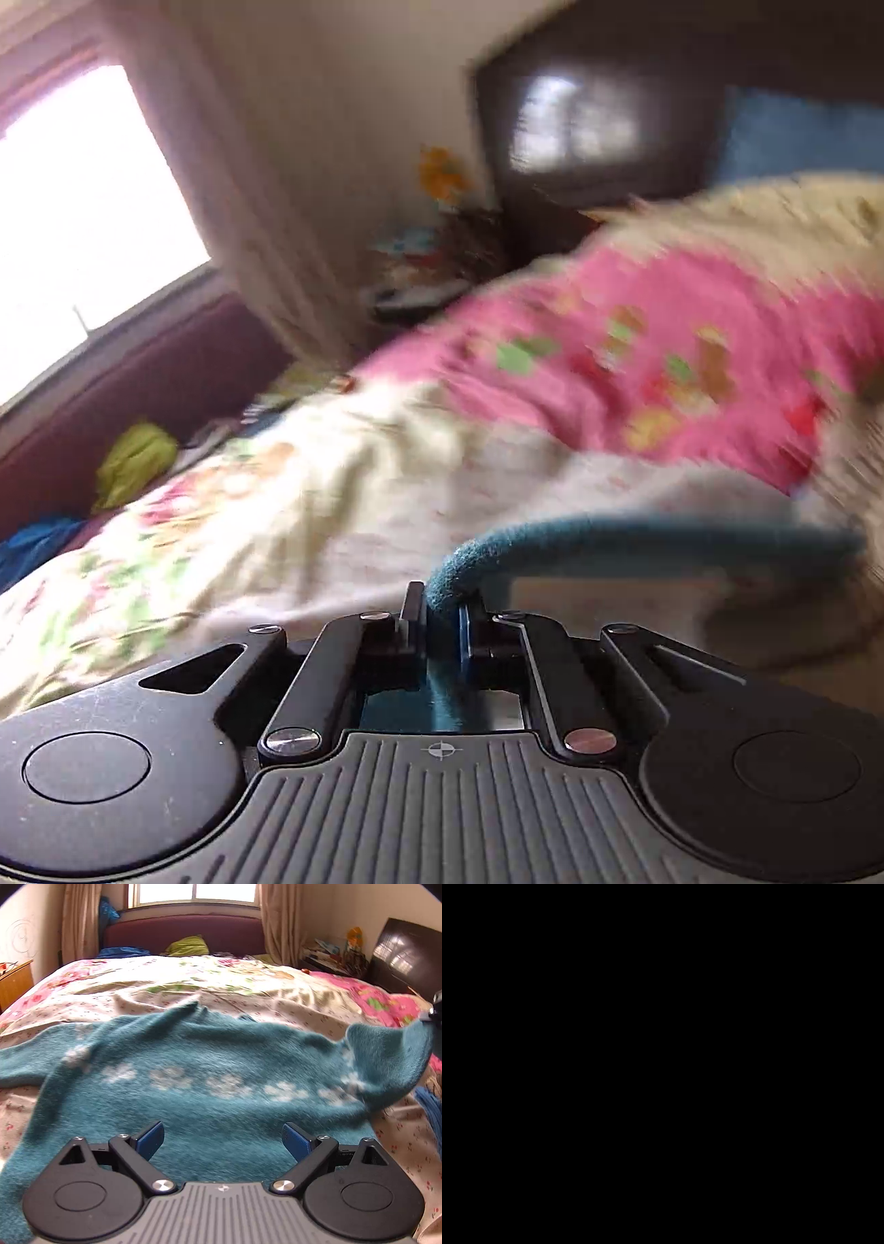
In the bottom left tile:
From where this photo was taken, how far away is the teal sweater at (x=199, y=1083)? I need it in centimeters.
24.6 cm, roughly.
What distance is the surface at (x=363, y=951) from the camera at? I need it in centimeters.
112.9 cm, roughly.
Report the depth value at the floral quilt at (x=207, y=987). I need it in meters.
It's 0.494 m away.
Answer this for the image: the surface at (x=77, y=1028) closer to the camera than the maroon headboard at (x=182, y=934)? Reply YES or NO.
YES
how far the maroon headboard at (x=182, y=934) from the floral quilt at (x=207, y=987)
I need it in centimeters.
About 156.1 cm apart.
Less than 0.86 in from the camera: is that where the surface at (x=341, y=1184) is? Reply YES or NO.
NO
